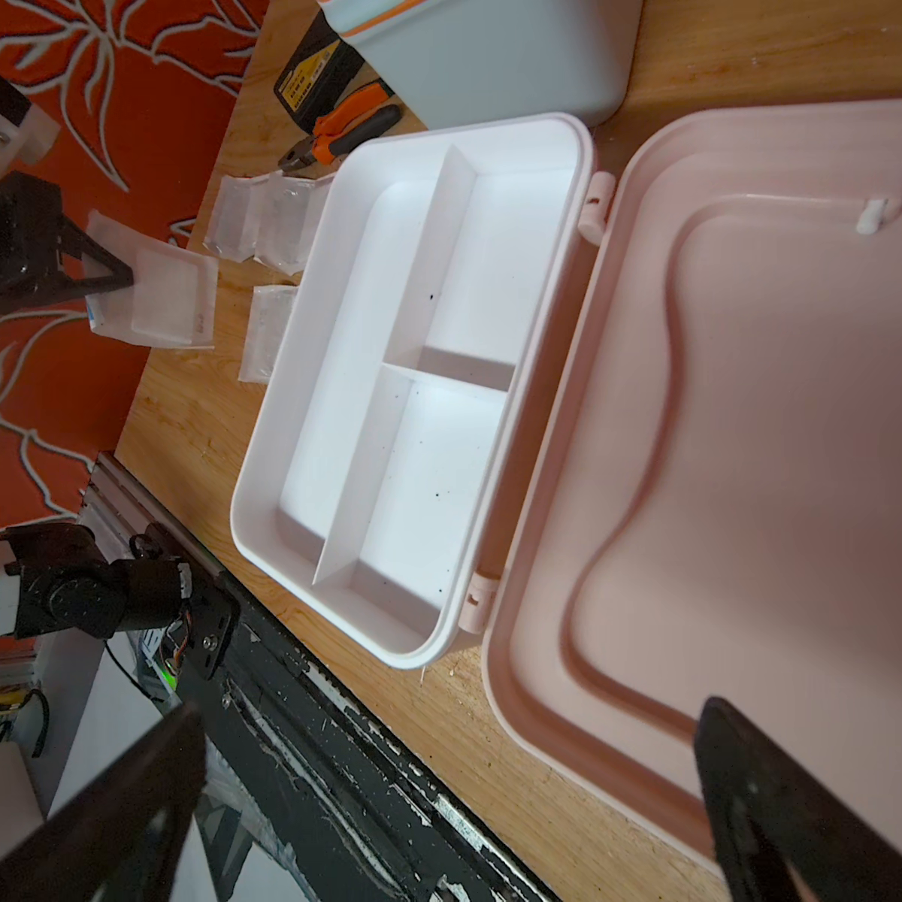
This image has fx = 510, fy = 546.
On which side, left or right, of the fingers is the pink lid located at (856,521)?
right
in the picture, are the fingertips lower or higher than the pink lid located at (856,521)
lower
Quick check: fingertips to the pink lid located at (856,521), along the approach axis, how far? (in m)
0.07 m
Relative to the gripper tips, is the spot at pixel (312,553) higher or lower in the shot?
higher
